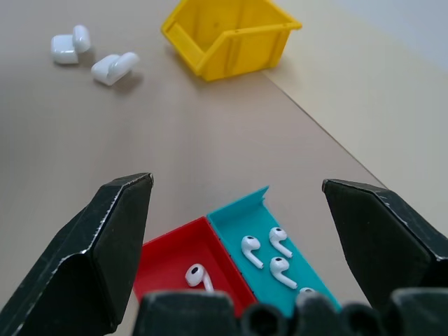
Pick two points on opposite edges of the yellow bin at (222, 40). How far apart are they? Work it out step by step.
Physical size: about 17.7 cm
Opposite edges: (168, 40), (287, 40)
Apparent size = 287 - 168 = 119 px
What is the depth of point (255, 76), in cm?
43.4
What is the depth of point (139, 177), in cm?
9.0
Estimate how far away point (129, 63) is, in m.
0.353
